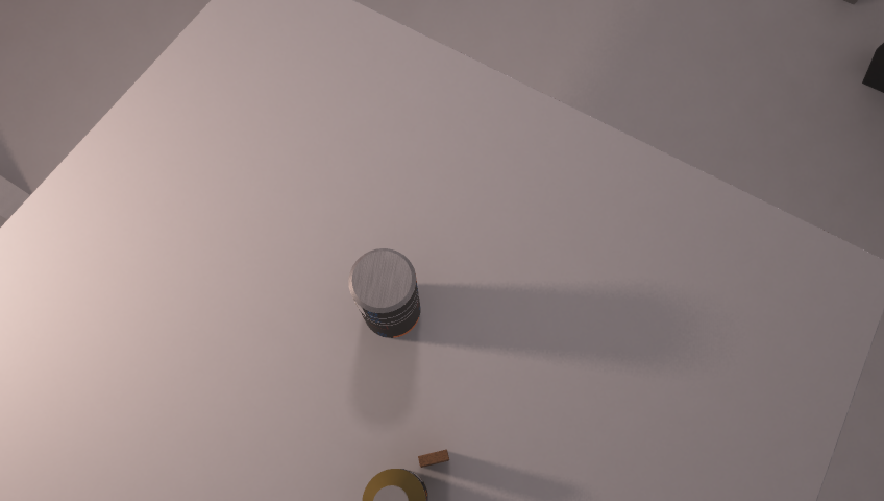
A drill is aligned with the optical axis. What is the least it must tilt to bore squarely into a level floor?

about 20°

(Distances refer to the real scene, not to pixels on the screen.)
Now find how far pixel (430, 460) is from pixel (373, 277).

about 18.6 centimetres

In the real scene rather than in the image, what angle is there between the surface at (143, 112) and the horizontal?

about 0°

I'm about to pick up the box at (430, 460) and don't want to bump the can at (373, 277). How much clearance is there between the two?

about 13.1 centimetres

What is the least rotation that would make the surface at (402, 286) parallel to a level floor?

about 0°

